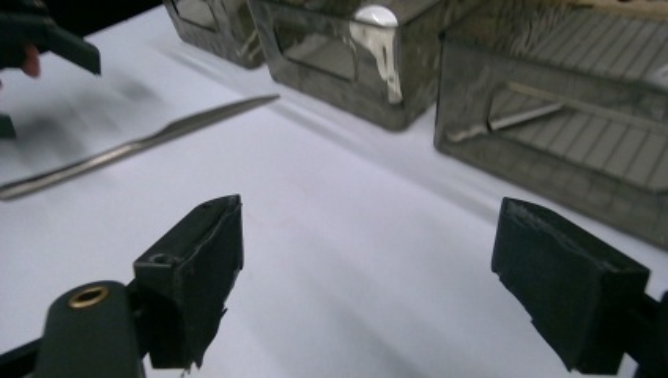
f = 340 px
(1) Depth check: is the spot at pixel 126,307 in front of the spot at pixel 194,144 from the camera's point of view? (Y/N)
Solution: Y
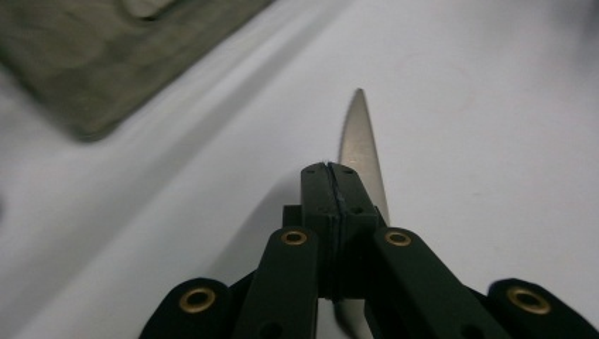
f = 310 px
(2) Depth check: is the spot at pixel 47,271 in front of the spot at pixel 572,226 from the camera's point of view? (Y/N)
Solution: Y
